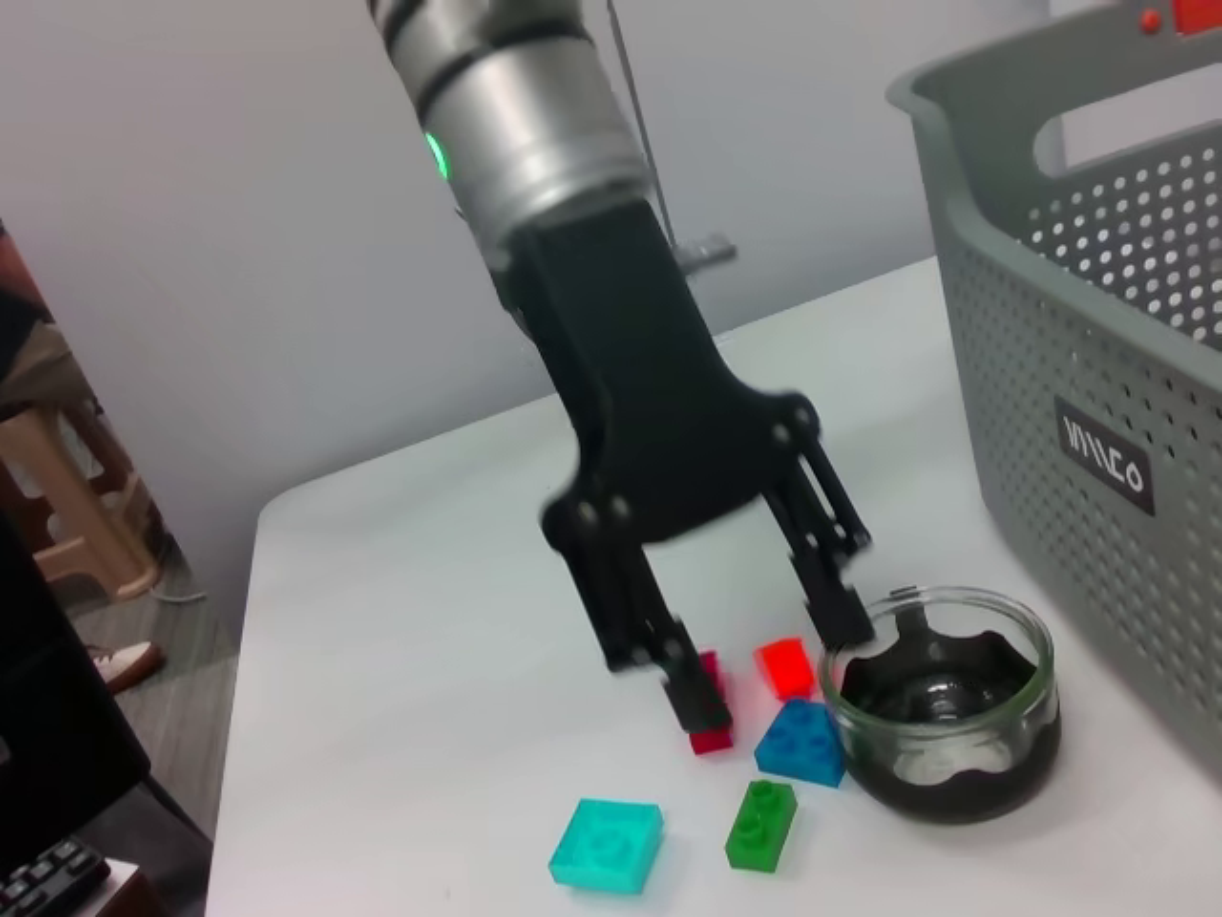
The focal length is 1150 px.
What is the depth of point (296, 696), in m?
0.560
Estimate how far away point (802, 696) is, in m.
0.456
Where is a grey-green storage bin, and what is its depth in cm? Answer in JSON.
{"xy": [1108, 365], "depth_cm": 33.8}
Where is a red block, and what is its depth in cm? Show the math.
Location: (783, 665)
Endpoints: (775, 642), (798, 698)
Apparent size = √((798 − 775)² + (698 − 642)²) = 61 px
Real size ≈ 2.4 cm
Distance = focal length × real size ÷ apparent size = 1150 × 2.4 ÷ 61 = 45.2 cm
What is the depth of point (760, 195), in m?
0.811
